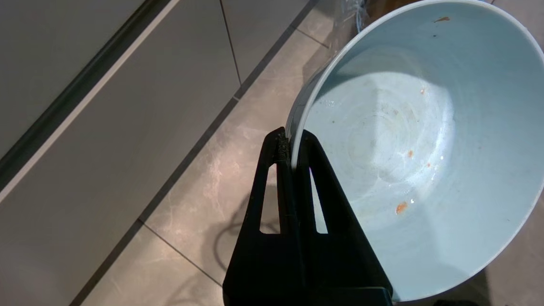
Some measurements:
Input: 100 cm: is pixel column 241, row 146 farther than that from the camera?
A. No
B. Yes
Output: A
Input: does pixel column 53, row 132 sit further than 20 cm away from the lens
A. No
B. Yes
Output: B
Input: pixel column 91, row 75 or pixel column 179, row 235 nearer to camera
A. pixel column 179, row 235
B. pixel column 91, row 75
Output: B
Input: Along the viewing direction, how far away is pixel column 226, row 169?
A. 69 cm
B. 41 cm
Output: A
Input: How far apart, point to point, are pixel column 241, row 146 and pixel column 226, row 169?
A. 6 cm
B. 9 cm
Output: A
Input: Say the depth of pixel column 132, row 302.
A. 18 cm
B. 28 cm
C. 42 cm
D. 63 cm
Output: D
